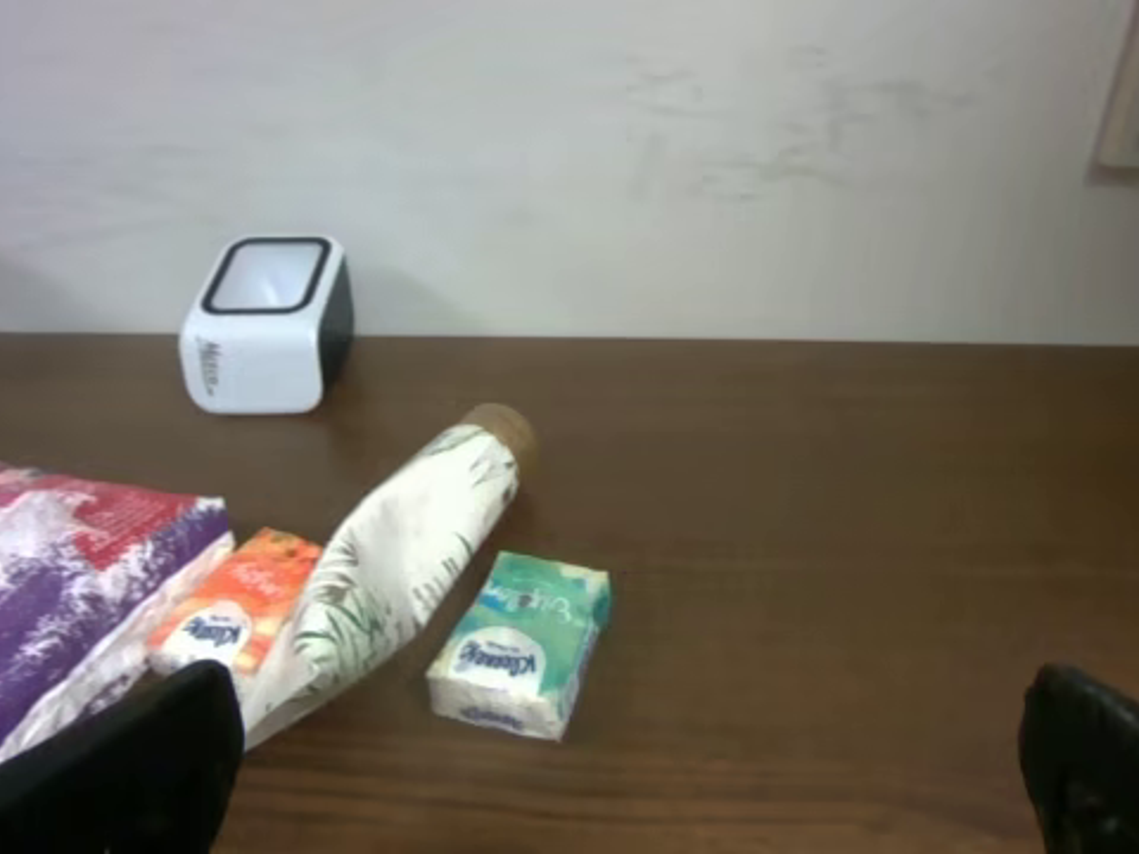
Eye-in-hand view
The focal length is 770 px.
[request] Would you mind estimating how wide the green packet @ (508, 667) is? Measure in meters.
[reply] 0.052 metres
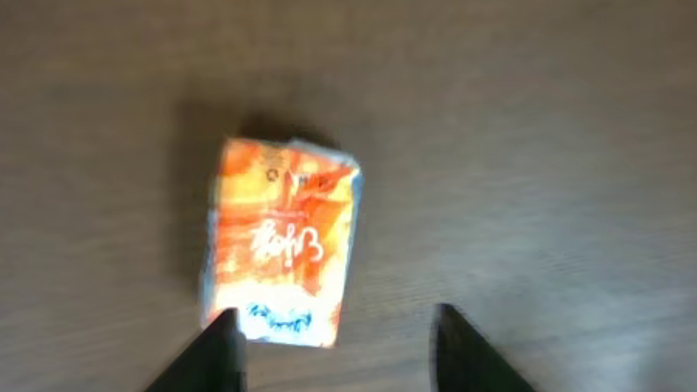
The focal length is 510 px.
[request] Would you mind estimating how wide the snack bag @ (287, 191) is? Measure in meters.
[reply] 0.053 metres
